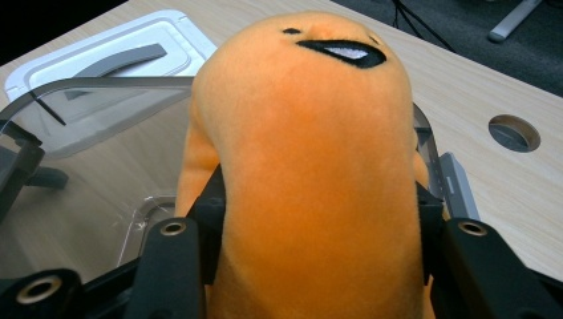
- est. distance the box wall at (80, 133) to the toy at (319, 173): 21.0 cm
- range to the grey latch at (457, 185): 15.0 cm
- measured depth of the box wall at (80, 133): 20.7 cm
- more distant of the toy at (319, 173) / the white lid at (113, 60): the white lid
